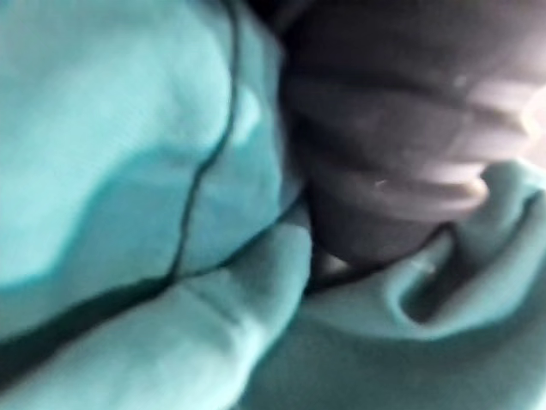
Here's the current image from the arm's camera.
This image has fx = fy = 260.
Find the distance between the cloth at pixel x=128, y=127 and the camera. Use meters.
0.069
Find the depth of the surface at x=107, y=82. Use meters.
0.062
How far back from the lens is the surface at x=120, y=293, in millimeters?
79
